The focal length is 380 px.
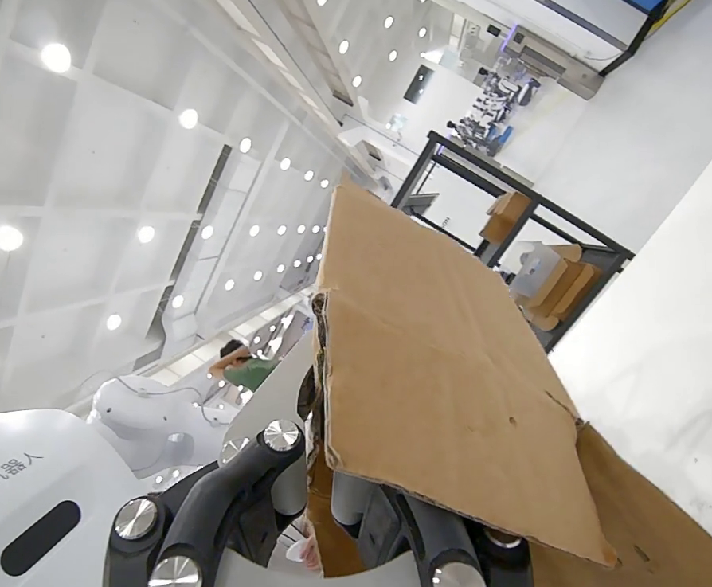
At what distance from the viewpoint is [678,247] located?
0.480m

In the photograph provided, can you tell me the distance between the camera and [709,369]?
13.34 inches

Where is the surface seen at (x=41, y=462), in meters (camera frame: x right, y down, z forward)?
(-0.267, 0.142, 0.282)

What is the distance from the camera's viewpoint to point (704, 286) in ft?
1.324

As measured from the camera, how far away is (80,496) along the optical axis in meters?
0.292

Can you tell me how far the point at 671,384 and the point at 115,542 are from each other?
0.465m

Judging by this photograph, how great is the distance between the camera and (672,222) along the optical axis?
0.523 metres

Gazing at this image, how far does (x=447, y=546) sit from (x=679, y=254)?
22.01 inches

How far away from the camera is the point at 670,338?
0.404 metres

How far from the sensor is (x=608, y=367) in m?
0.469

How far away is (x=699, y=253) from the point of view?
440 mm

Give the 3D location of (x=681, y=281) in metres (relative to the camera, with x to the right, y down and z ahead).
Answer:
(0.365, -0.014, 0.441)

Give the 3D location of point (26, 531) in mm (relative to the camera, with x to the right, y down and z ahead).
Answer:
(-250, 179, 244)

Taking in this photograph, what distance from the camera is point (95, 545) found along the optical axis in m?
0.277
